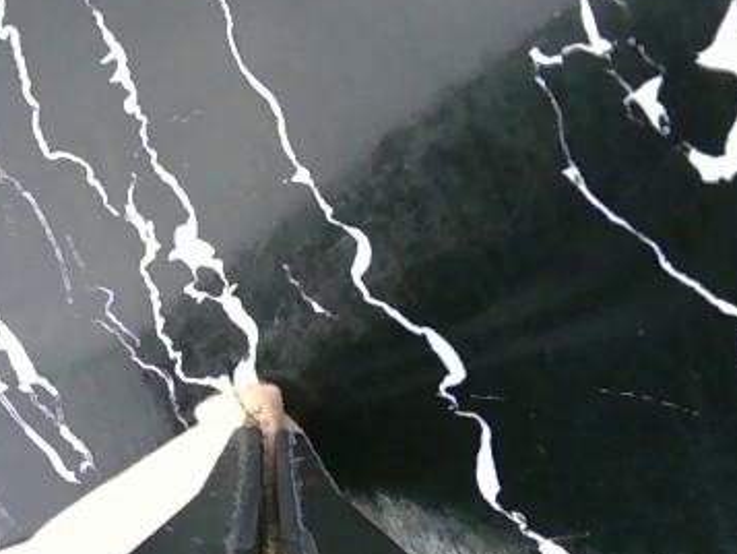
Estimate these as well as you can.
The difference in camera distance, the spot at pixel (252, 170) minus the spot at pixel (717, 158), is 3.4 centimeters.
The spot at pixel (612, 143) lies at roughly 11.4 centimeters from the camera.
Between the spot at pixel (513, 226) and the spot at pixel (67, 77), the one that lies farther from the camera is the spot at pixel (67, 77).
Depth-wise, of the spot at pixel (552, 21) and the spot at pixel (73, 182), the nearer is the spot at pixel (552, 21).
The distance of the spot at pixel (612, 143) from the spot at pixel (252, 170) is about 6.0 centimeters.
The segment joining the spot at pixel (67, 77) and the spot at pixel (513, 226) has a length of 9.5 centimeters.
